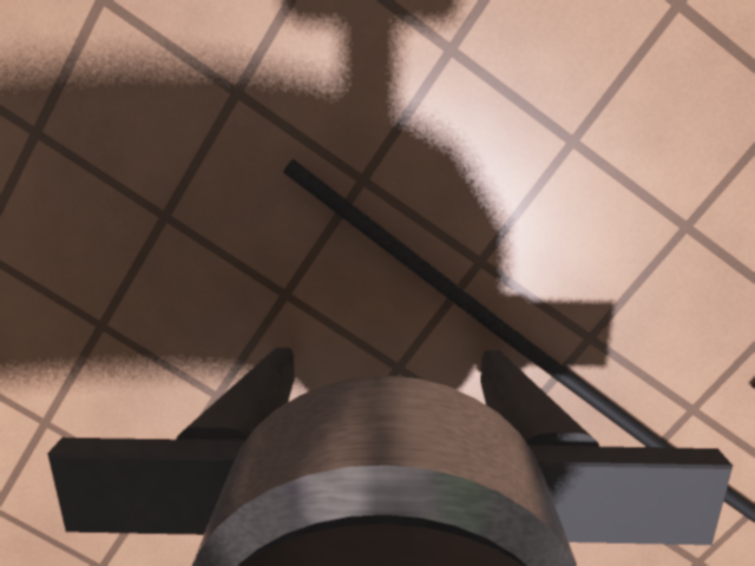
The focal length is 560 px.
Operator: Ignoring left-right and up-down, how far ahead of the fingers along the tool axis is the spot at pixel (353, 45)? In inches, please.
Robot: 0.5 inches
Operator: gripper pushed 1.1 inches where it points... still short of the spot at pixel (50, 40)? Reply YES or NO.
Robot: NO
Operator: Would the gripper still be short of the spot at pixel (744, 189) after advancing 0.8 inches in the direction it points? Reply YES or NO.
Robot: NO
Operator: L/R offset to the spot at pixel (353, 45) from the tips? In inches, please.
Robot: 0.4 inches to the left
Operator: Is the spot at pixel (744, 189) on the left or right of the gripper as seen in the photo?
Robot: right
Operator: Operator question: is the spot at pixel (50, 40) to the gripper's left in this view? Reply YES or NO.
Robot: YES
